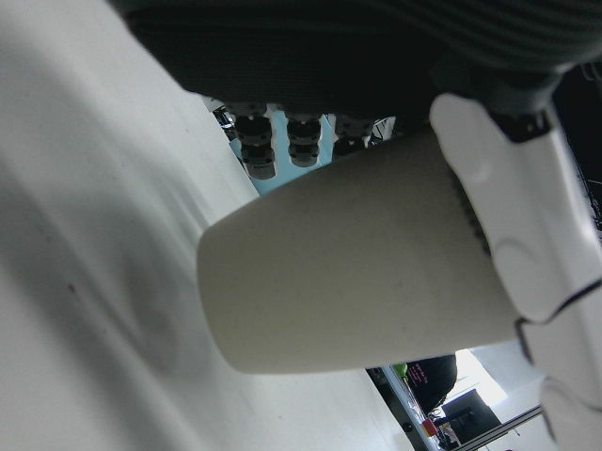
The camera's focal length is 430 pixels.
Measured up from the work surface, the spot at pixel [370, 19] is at 0.09 metres.
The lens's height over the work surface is 0.07 metres.
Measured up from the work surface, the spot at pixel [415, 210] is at 0.08 metres.
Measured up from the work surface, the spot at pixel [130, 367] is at 0.00 metres.
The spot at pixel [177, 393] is 0.00 metres above the work surface.
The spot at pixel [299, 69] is 0.08 metres above the work surface.
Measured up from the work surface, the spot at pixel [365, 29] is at 0.09 metres.
